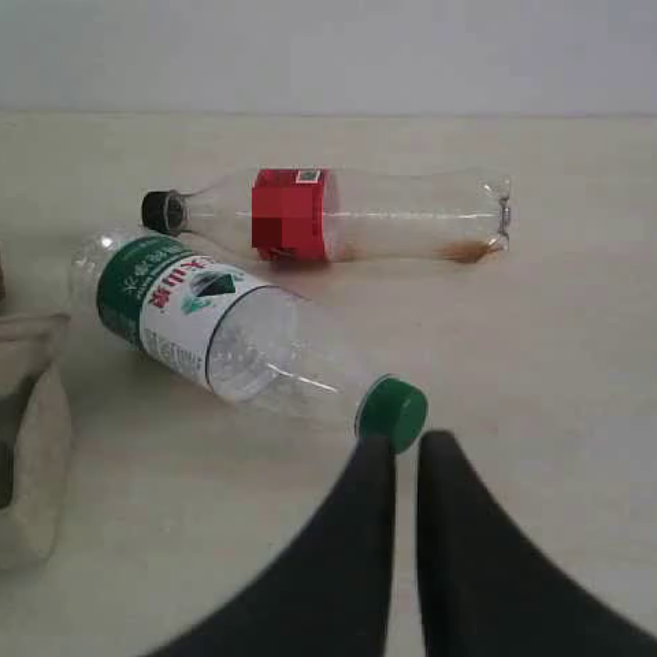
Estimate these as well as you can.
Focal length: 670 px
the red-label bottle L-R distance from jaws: left: 4 centimeters
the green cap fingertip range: 18 centimeters
